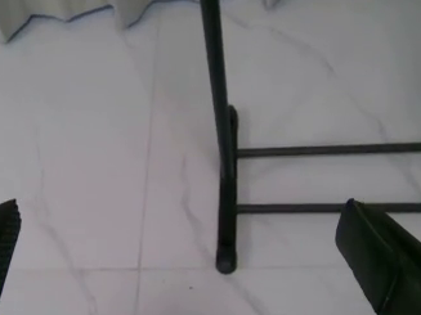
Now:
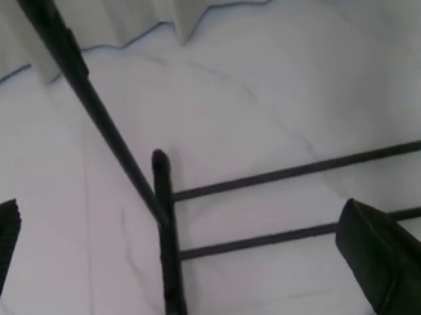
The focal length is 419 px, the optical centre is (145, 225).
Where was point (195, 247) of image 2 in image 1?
[253, 203]
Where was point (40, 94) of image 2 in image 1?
[116, 37]
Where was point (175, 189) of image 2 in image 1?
[240, 146]
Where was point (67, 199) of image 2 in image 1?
[129, 139]
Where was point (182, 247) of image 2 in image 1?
[239, 201]
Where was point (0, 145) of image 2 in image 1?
[67, 77]
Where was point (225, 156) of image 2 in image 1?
[296, 124]
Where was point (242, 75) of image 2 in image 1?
[324, 49]
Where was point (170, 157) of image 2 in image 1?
[240, 115]
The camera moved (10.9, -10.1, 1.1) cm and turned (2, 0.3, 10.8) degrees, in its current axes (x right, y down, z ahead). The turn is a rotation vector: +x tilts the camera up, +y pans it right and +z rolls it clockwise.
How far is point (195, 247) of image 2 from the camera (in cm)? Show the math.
Match in image 1: (253, 203)
Lens distortion: small
Without the rotation = (253, 203) rotated by (-2, -0.3, -10.8) degrees = (246, 198)
Parallax in x = 246 - 195 = 51 px
Pixels from centre = 246 - 145 = 101 px
Depth = (focal length · move right - pixels from centre · move ahead) / parallax = (419 · 10.9 - 101 · 1.1) / 51 = (4567.1 - 111.1) / 51 = 4456 / 51 = 87.4 cm
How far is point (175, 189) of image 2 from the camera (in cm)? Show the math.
Match in image 1: (240, 146)
Lens distortion: small
Without the rotation = (240, 146) rotated by (-2, -0.3, -10.8) degrees = (222, 145)
Parallax in x = 222 - 175 = 47 px
Pixels from centre = 222 - 145 = 77 px
Depth = (focal length · move right - pixels from centre · move ahead) / parallax = (419 · 10.9 - 77 · 1.1) / 47 = (4567.1 - 84.7) / 47 = 4482.4 / 47 = 95.4 cm
